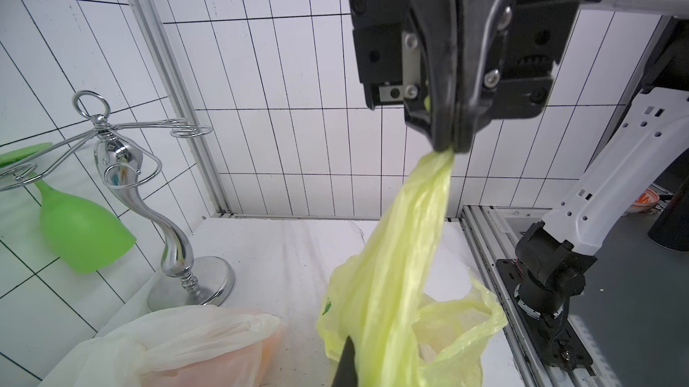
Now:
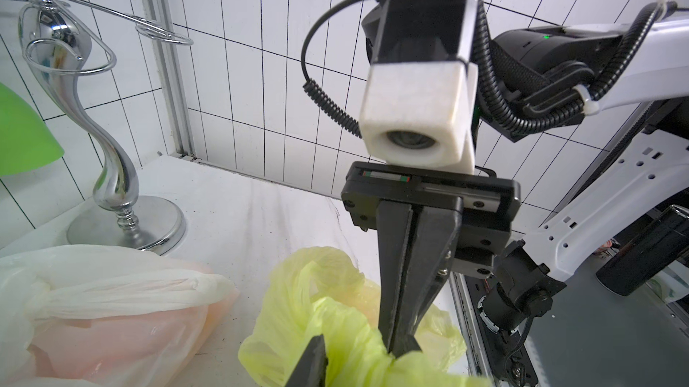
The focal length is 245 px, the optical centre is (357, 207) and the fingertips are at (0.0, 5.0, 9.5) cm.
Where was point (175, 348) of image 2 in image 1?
[242, 383]
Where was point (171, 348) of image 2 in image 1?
[240, 383]
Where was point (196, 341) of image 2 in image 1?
[258, 374]
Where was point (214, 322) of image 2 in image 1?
[269, 355]
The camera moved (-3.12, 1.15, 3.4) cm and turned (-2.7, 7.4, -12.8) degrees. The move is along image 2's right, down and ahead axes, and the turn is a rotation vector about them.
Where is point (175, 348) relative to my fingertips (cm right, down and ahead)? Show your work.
Match in image 1: (242, 383)
Lens distortion: small
Corrected for the turn = (242, 383) rotated by (2.7, -7.4, 12.8) degrees = (167, 345)
Disparity in x = 167 − 175 = -8 px, too small to triangulate
Depth ≈ 24.5 cm
Right of the camera ≈ -18.4 cm
Down from the camera ≈ 13.3 cm
Offset = (right, down, depth) − fingertips = (-18.4, 13.3, 24.5) − (0.0, 5.0, 9.5) = (-18.4, 8.3, 15.0) cm
Between the fingers? no
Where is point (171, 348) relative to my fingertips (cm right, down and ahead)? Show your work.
Match in image 1: (240, 383)
Lens distortion: small
Corrected for the turn = (240, 383) rotated by (2.7, -7.4, 12.8) degrees = (165, 345)
Disparity in x = 165 − 171 = -6 px, too small to triangulate
Depth ≈ 24.4 cm
Right of the camera ≈ -18.7 cm
Down from the camera ≈ 13.2 cm
Offset = (right, down, depth) − fingertips = (-18.7, 13.2, 24.4) − (0.0, 5.0, 9.5) = (-18.7, 8.2, 14.9) cm
Between the fingers? no
